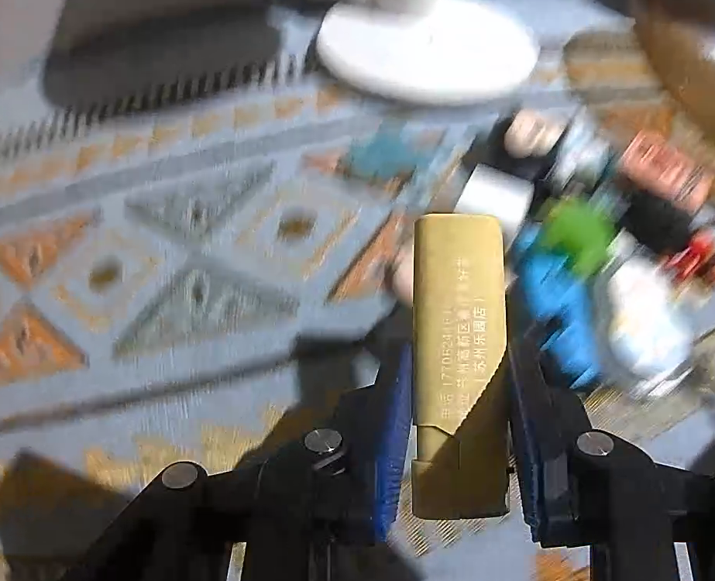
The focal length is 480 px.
- What distance is the spot at (311, 409) from the camera at?
1: 178 mm
2: 93 mm
- 1
- Need to know the nearer one: the spot at (704, 342) or the spot at (680, 447).
1: the spot at (680, 447)
2: the spot at (704, 342)
- 1
- What is the direct line distance between the spot at (576, 171) and the spot at (352, 513)?
1: 204 mm
2: 391 mm
- 1
- Depth estimate for the spot at (229, 356), please.
1: 109 mm
2: 189 mm
- 2
